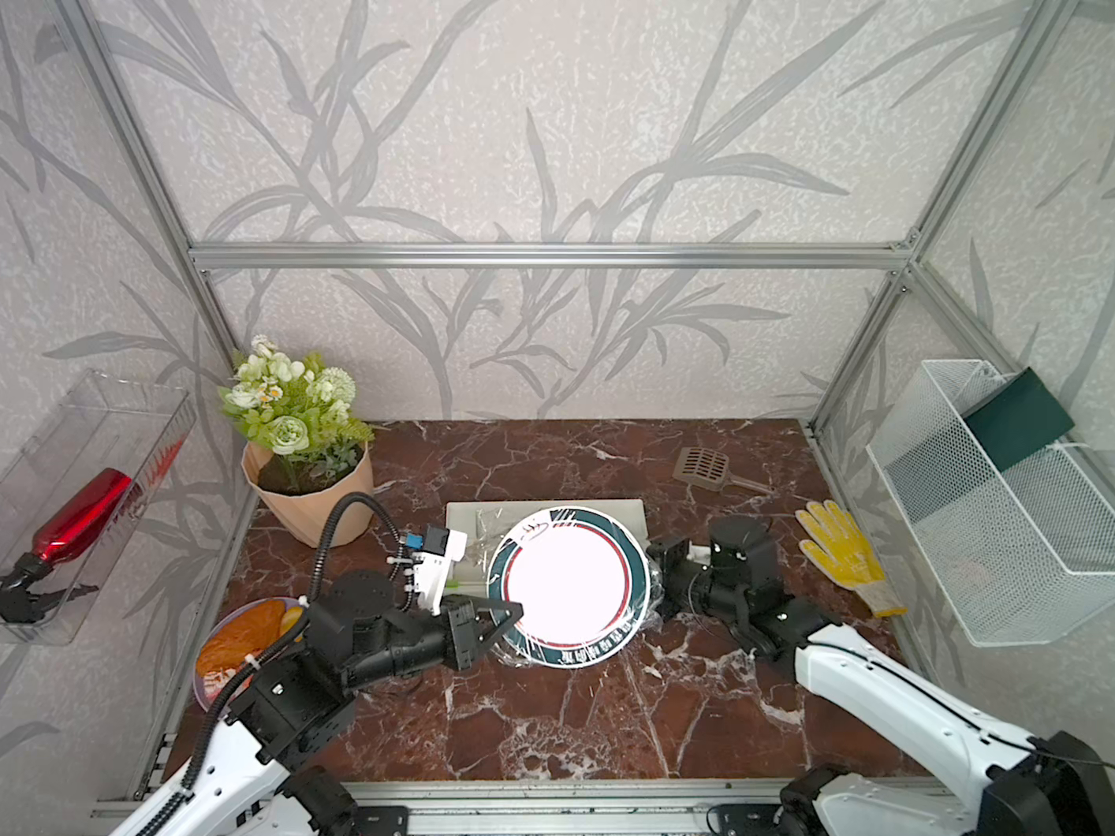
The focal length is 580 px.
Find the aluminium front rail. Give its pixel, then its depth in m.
(433, 830), 0.764 m
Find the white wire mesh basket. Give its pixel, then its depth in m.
(1036, 541), 0.620 m
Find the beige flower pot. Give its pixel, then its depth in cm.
(294, 489), 97.0 cm
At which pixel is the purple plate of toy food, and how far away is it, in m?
(228, 649), 0.870 m
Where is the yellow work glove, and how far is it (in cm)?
(841, 554), 101.9 cm
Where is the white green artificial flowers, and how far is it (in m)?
(285, 405), 0.854 m
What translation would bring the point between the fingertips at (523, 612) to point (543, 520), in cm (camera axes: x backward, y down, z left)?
0.7, -10.4, -2.3
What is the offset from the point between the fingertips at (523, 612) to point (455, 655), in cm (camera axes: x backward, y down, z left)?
8.5, 2.2, 6.6
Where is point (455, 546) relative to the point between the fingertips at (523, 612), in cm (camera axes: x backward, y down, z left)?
3.7, -7.8, 7.2
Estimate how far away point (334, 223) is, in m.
0.940
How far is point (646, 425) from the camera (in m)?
1.238
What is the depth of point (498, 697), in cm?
87.1
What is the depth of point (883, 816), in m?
0.557
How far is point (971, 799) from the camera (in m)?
0.444
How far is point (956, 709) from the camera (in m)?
0.474
